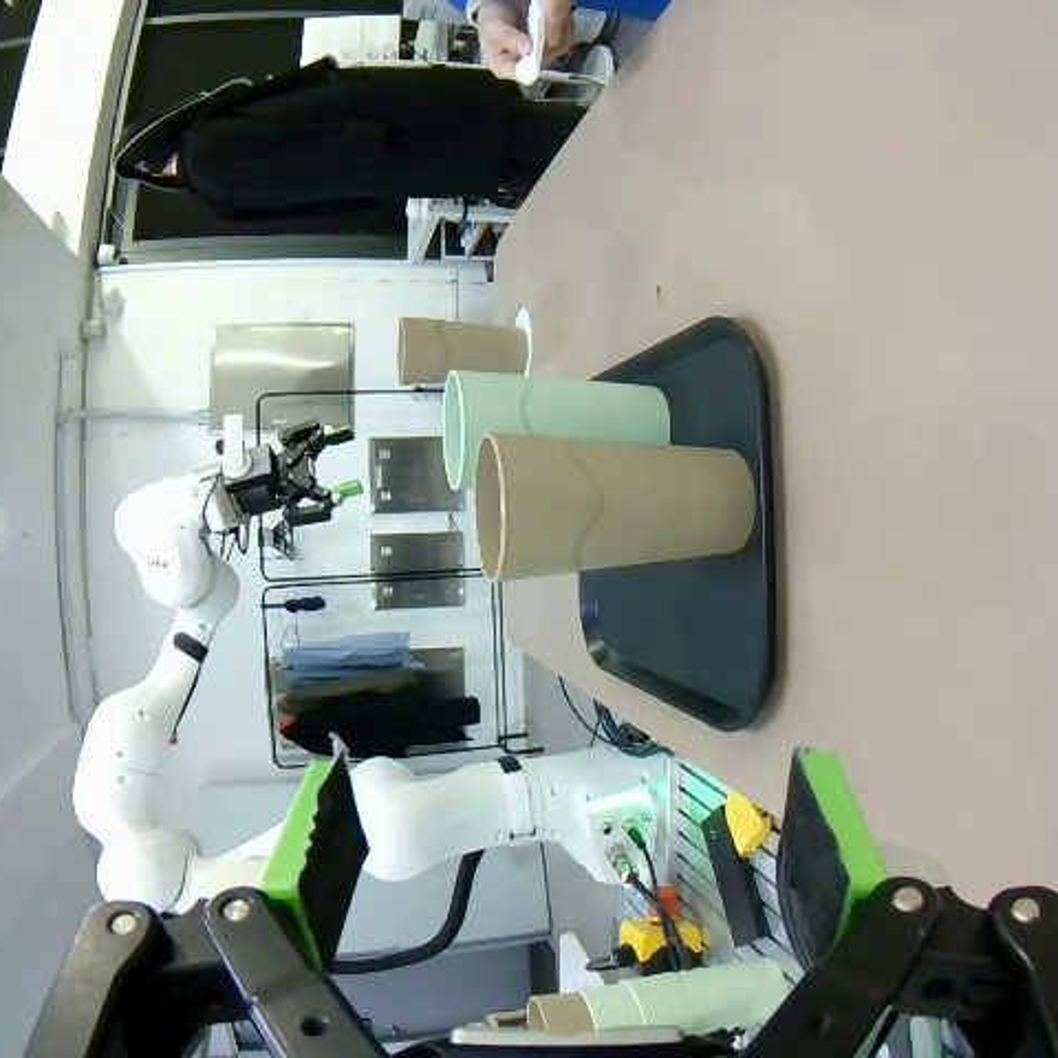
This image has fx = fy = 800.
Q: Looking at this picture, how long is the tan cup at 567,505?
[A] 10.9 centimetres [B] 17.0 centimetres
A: [B] 17.0 centimetres
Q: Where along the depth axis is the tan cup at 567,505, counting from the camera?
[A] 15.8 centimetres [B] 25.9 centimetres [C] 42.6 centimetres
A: [C] 42.6 centimetres
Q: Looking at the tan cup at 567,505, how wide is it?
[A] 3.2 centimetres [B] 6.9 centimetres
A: [B] 6.9 centimetres
